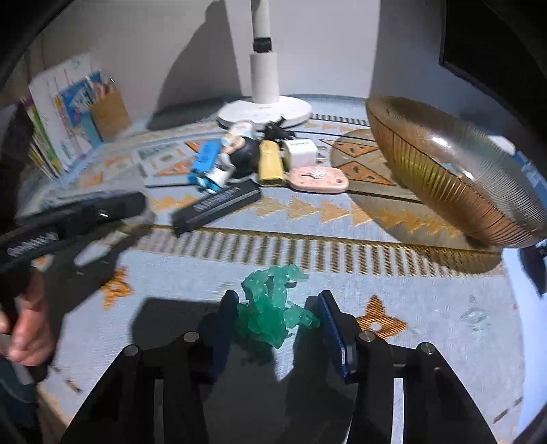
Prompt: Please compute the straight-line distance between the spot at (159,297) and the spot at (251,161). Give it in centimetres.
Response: 14.4 centimetres

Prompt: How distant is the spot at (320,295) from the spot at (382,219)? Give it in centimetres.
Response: 10.4 centimetres

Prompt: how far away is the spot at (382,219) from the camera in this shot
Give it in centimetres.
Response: 16.8 centimetres

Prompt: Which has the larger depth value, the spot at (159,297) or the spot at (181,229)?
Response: the spot at (181,229)

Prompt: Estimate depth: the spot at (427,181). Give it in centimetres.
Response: 12.0 centimetres

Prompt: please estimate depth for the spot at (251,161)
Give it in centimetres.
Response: 19.0 centimetres

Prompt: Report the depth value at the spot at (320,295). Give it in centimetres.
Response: 10.9 centimetres

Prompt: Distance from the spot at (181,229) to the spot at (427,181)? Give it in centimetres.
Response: 19.6 centimetres

